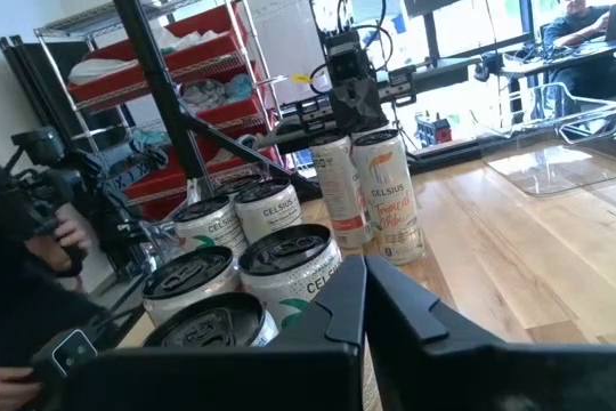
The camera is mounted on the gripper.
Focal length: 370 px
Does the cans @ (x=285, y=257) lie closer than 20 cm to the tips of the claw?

Yes

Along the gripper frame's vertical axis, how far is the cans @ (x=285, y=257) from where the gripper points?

4.0 cm down

